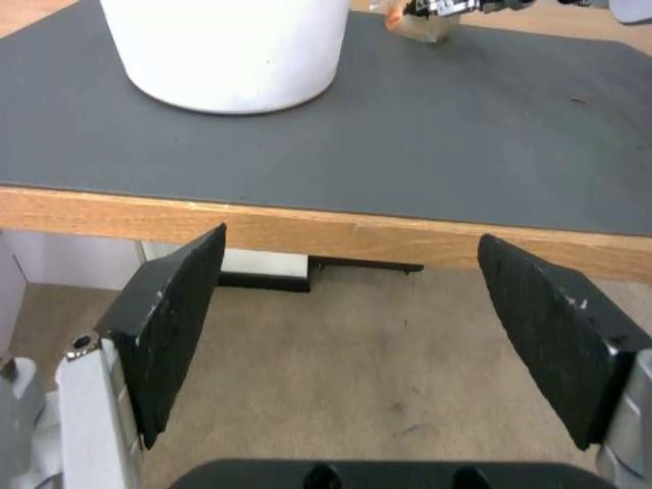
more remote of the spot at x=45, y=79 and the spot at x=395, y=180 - the spot at x=45, y=79
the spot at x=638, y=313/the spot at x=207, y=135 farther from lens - the spot at x=638, y=313
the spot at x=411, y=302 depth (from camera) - 116.8 cm
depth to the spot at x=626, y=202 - 22.9 cm
